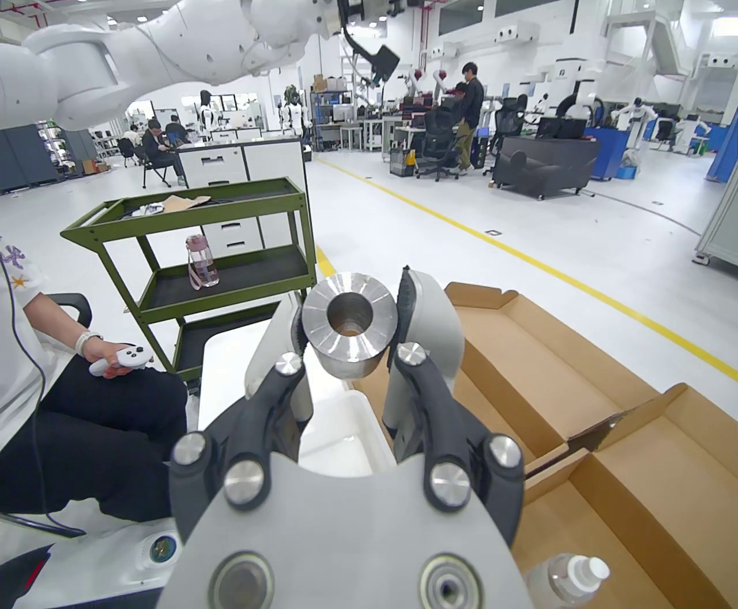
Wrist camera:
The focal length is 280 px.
Question: I want to know how far pixel column 86, row 309 is from the dark green cart seen at column 173, row 289. Answer in a sentence.
Answer: The distance is about 0.35 meters.

Question: How far from pixel column 320, row 117 is pixel column 396, row 225? Tell me briefly.
Answer: About 4.32 meters apart.

Question: What distance is the dark green cart seen at column 173, row 289 from the camera at? Tell me briefly.
Answer: Maybe 1.06 meters.

Question: Determine whether pixel column 633, row 91 is located at a distance greater than 2.4 meters from the camera.
Answer: Yes

Question: Can you tell me which is farther away, pixel column 86, row 309 or pixel column 477, row 45? Answer in a sentence.
Answer: I'd go with pixel column 477, row 45.

Question: What's the distance from my viewpoint to pixel column 462, row 54? Tell me briefly.
Answer: Roughly 5.33 meters from the viewpoint.

